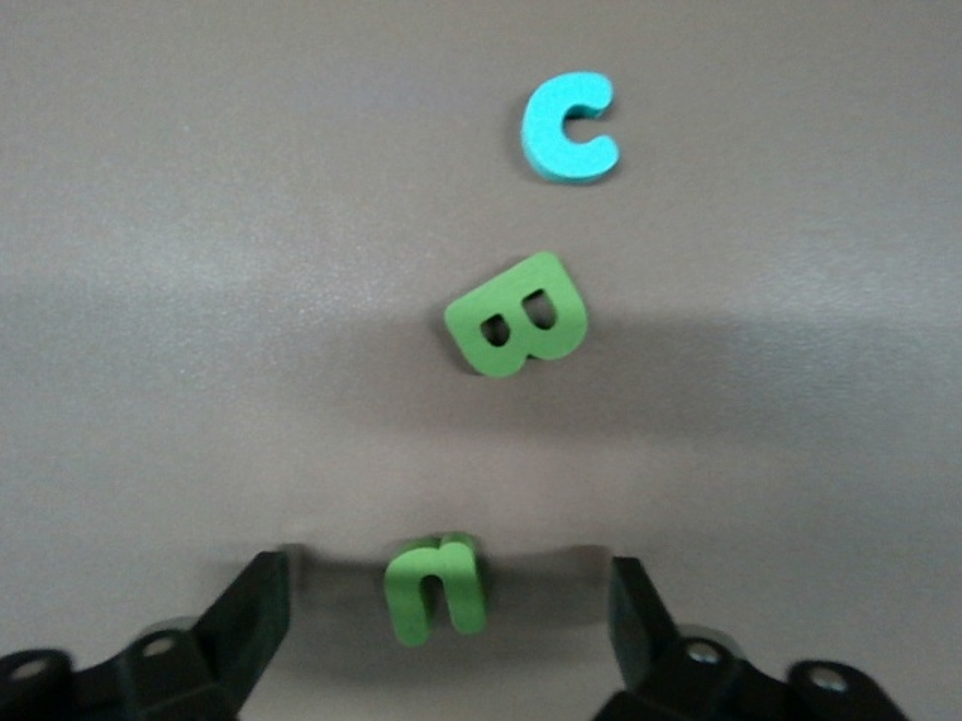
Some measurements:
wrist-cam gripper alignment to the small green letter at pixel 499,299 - 0.01 meters right / 0.08 meters up
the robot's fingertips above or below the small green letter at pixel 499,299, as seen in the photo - below
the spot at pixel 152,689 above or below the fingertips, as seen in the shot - below
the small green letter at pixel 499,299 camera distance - 0.14 meters
